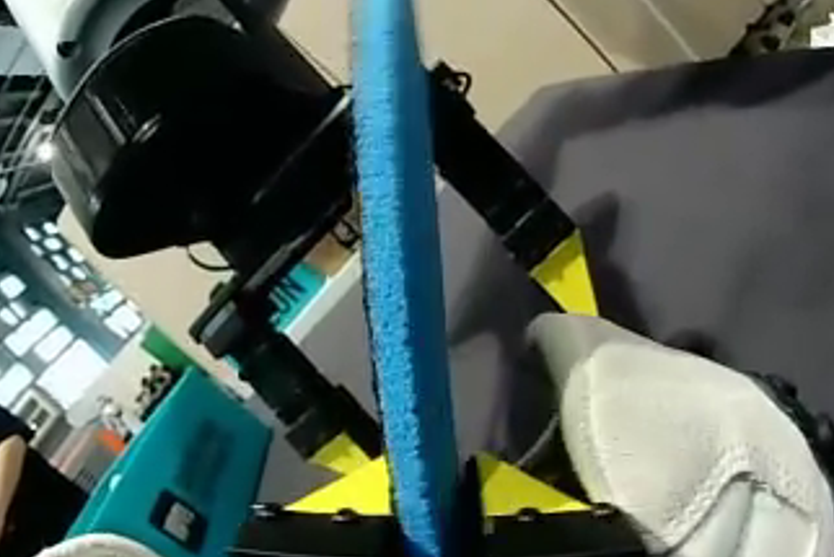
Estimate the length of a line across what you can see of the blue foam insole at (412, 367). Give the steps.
Physical size ≈ 1.2 cm
Endpoints: (373, 369), (445, 366)
Size in the image = √((445 - 373)² + (369 - 366)²) = 72 px
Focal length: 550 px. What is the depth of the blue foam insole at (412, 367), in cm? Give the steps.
Distance from the camera = focal length · physical size / size in the image = 550 · 1.2 / 72 = 9.2 cm
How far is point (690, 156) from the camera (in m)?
0.35
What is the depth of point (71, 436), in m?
2.43
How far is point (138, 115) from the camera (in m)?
0.11
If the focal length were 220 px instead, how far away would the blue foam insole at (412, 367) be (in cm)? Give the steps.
Distance from the camera = focal length · physical size / size in the image = 220 · 1.2 / 72 = 3.7 cm
